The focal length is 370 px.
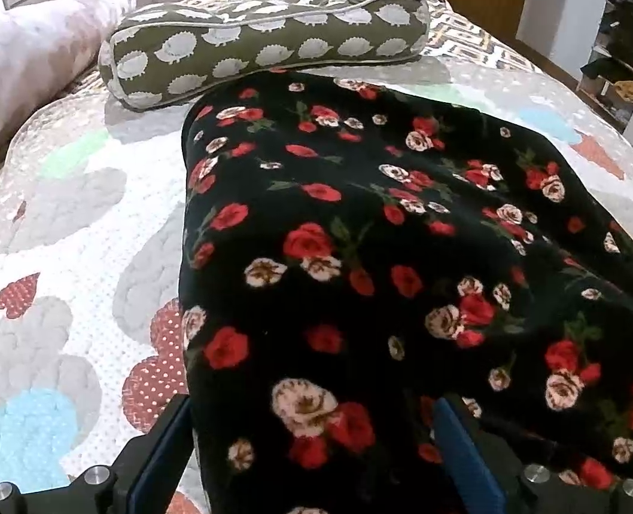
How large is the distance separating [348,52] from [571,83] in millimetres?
2530

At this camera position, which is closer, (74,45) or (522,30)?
(74,45)

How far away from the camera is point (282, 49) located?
0.380 m

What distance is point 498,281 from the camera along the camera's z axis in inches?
5.31

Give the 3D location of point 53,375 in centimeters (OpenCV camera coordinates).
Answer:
(-16.1, 6.7, 17.4)

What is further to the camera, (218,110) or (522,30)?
(522,30)

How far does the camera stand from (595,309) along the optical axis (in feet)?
0.377

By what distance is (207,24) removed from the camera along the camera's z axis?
0.339 m

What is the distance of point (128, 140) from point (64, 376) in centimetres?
26.2

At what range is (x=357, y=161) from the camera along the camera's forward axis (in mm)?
172

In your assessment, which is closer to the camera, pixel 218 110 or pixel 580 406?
pixel 580 406

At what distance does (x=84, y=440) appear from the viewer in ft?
0.497

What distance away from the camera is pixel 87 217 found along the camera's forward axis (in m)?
0.265

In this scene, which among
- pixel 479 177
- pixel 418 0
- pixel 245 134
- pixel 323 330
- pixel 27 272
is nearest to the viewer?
pixel 323 330

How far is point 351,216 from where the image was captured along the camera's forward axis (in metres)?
0.132

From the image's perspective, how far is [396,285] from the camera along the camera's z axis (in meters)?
0.126

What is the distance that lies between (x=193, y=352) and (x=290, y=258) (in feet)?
0.136

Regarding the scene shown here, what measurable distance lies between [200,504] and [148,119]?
0.384 meters

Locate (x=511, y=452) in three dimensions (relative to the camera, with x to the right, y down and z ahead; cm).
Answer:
(4.9, 4.7, 7.2)

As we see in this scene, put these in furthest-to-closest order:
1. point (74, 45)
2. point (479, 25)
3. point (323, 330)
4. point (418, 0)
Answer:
point (479, 25)
point (74, 45)
point (418, 0)
point (323, 330)

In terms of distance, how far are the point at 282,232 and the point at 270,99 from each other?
114mm

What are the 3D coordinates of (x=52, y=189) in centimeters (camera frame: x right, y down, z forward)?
(-25.9, -7.5, 29.4)

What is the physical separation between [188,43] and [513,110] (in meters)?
0.391
